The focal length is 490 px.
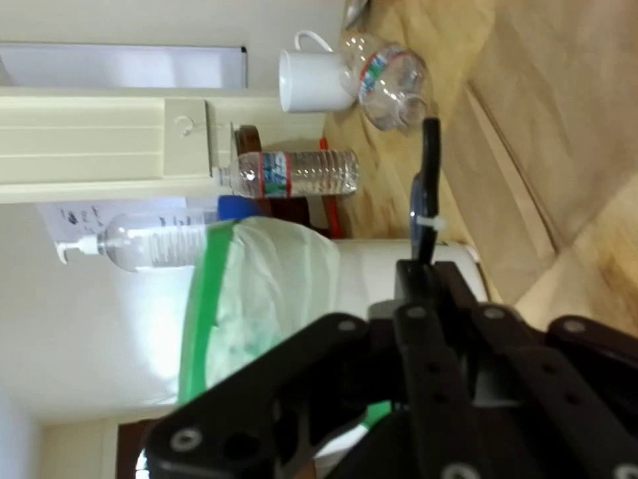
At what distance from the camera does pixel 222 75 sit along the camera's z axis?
6.781 feet

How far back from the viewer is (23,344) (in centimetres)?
296.0

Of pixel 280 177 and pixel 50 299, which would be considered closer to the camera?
pixel 280 177

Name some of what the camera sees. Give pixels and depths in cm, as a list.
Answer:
- scissors [428,179]: 15.5 cm

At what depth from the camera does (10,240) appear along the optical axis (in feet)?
7.645

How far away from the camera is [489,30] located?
35.2 cm

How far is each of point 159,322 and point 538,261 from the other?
10.167ft

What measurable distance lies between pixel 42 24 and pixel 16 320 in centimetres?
171.9

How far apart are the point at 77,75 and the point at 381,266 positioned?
6.487 ft

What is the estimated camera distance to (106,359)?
10.934 feet

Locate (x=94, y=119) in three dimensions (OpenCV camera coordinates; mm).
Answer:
(-471, -252, 1043)

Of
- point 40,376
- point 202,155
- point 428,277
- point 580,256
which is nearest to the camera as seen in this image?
point 428,277

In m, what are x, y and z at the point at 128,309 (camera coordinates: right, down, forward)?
(-1.138, 0.416, 2.960)

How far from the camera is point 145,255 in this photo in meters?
0.736

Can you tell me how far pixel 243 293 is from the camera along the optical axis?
0.973 ft

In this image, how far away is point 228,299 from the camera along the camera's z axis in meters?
0.296

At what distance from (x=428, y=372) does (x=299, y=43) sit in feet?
2.237

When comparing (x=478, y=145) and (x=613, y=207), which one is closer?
(x=613, y=207)
